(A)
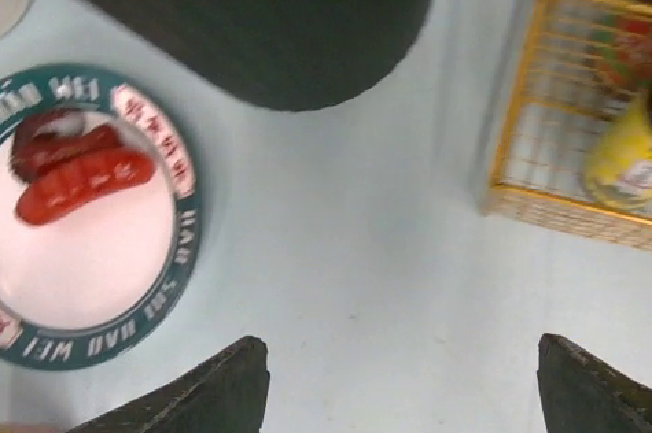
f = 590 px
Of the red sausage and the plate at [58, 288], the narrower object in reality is the red sausage.
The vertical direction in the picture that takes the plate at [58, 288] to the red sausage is up.
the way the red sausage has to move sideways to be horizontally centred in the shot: right.
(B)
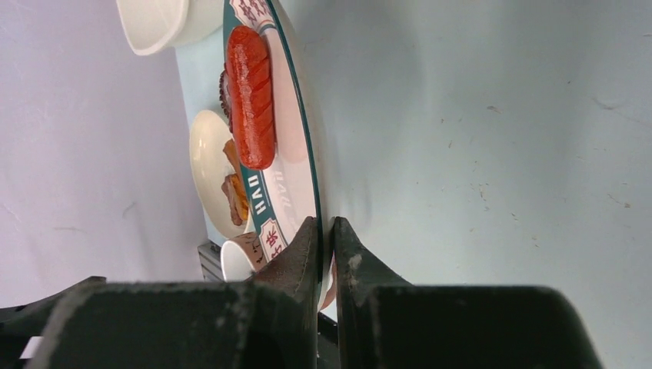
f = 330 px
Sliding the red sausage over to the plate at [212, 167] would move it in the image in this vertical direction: down.
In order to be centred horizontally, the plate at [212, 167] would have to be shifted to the right.
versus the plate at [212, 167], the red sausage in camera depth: closer
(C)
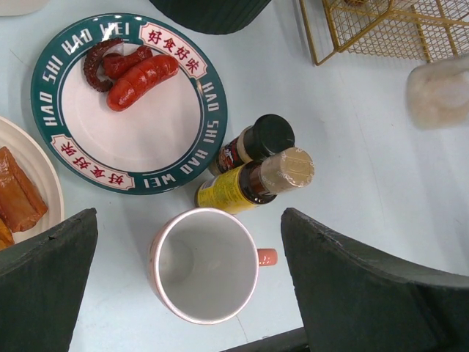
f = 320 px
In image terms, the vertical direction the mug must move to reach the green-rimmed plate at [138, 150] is up.
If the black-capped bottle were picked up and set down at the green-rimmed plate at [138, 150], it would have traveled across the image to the left.
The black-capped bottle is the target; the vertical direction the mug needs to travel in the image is up.
